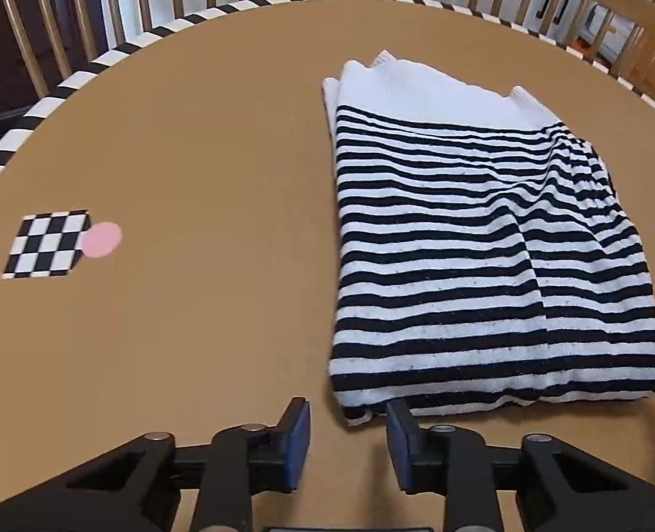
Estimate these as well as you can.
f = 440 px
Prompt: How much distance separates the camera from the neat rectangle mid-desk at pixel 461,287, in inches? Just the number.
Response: 8.3

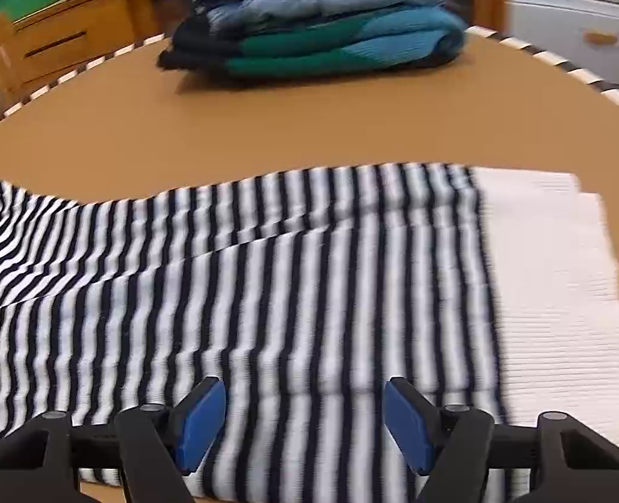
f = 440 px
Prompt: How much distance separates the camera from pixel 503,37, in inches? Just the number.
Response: 16.7

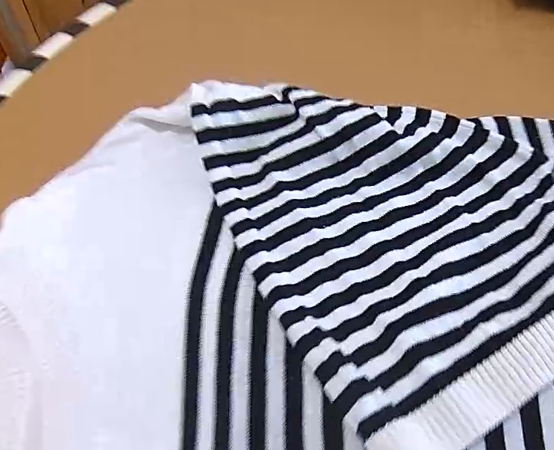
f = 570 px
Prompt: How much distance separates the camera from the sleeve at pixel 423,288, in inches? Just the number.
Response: 8.2

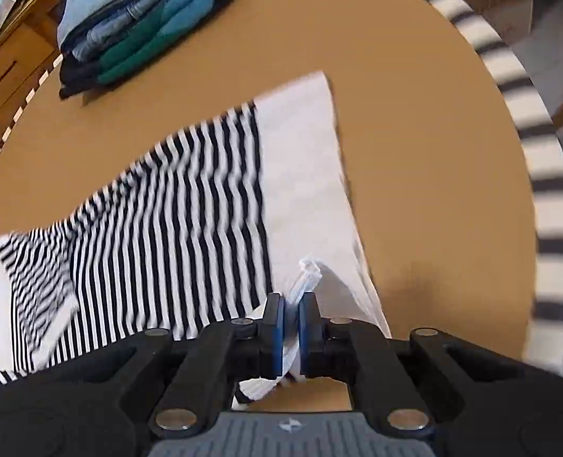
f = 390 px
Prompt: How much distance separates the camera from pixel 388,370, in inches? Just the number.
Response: 2.8

